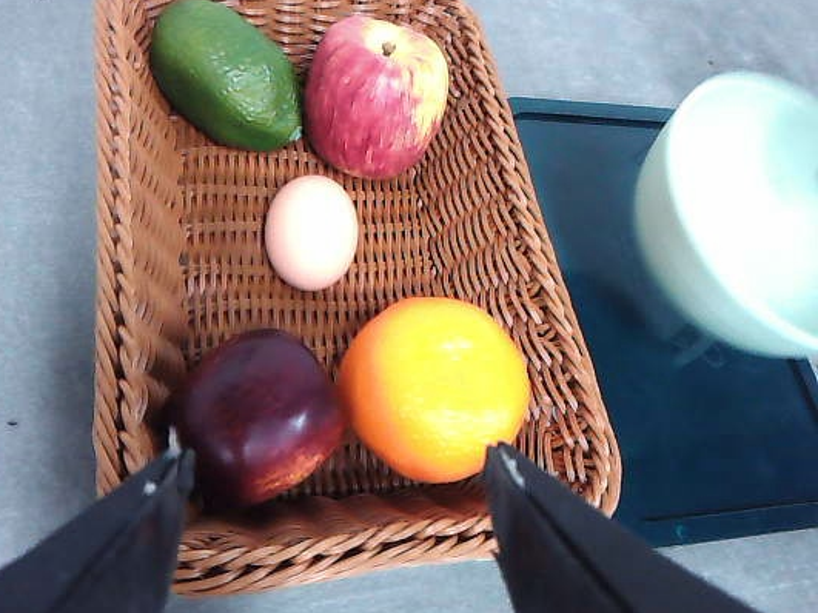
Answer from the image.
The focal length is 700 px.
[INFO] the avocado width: 55 millimetres
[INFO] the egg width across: 42 millimetres
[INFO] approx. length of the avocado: 85 millimetres
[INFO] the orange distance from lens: 267 millimetres
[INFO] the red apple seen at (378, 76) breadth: 67 millimetres
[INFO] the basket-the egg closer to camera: the egg
